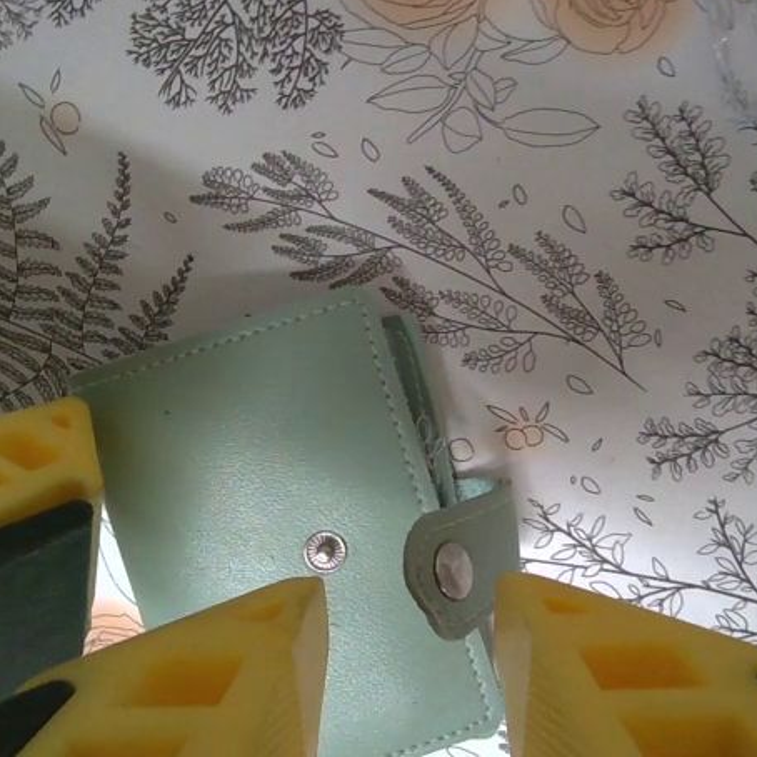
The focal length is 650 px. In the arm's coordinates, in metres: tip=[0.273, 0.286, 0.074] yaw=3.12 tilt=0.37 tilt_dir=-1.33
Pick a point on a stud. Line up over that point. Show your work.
Stud: at (324, 549)
Where the gripper would land: (418, 562)
Gap right in the picture ≈ -0.023 m
Gap up in the picture ≈ -0.008 m
Picture right, in the arm's axes = (cos(yaw), sin(yaw)) = (cos(3.12), sin(3.12)) = (-1.000, 0.022)
Picture up, in the arm's axes = (-sin(yaw), cos(yaw)) = (-0.022, -1.000)
Move = gap right × picture right + gap up × picture up = -0.023 × (-1.000, 0.022) + (-0.008) × (-0.022, -1.000) = (0.023, 0.007) m
New position = tip + move = (0.273, 0.286) + (0.023, 0.007) = (0.296, 0.293) m
Length of the move = √(0.023² + 0.007²) = 0.024 m
Lined up before the move (within 0.02 m)? 0.024 ≥ 0.02, so no
